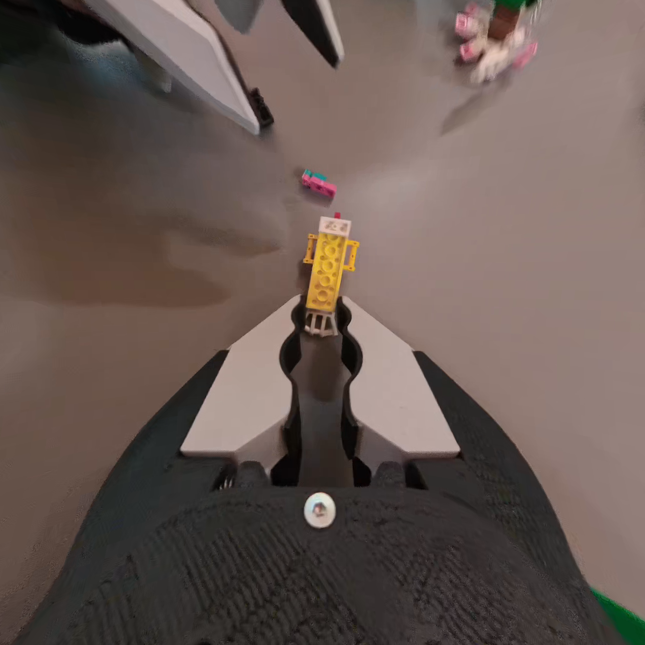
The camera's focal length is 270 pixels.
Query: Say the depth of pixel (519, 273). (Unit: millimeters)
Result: 177 millimeters
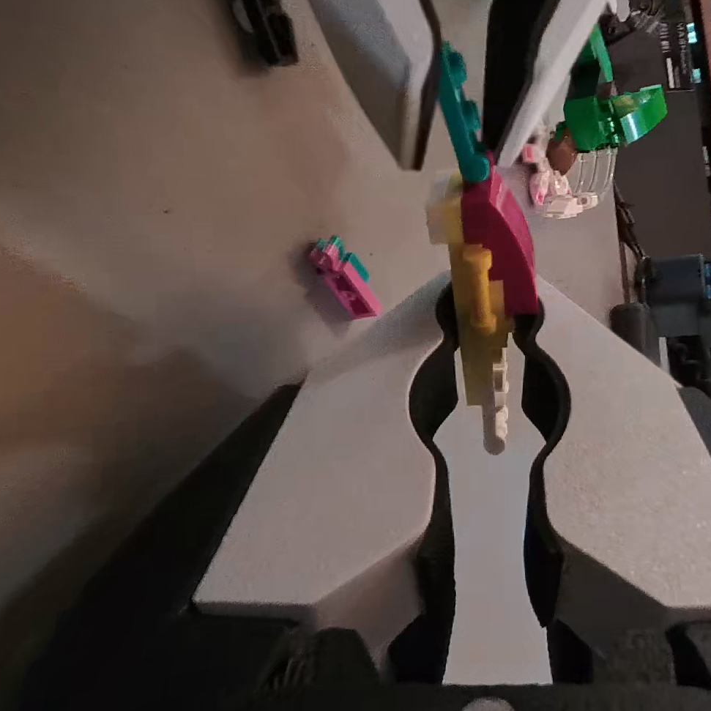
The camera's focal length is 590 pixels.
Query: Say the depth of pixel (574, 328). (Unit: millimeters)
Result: 103 millimeters
